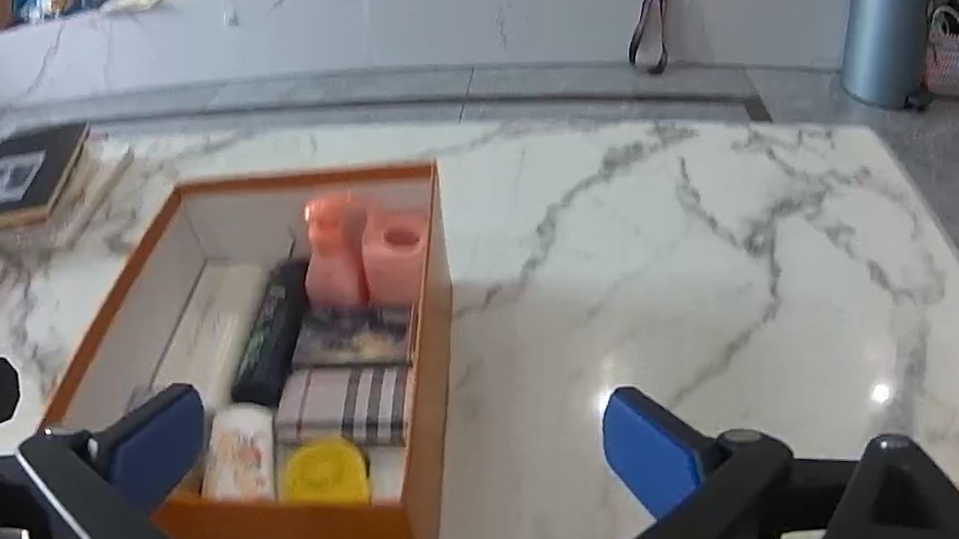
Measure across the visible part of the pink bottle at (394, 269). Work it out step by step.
Actual size ≈ 6.9 cm
Opposite edges: (394, 305), (396, 213)
Size in pixels = √((396 - 394)² + (305 - 213)²) = 92 px
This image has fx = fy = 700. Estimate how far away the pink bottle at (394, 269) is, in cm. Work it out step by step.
Distance = focal length × actual size / size in pixels = 700 × 6.9 / 92 = 52.5 cm
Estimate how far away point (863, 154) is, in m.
0.65
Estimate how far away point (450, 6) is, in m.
1.85
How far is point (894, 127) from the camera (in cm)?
142.4
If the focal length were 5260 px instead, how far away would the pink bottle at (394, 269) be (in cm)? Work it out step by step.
Distance = focal length × actual size / size in pixels = 5260 × 6.9 / 92 = 394.5 cm
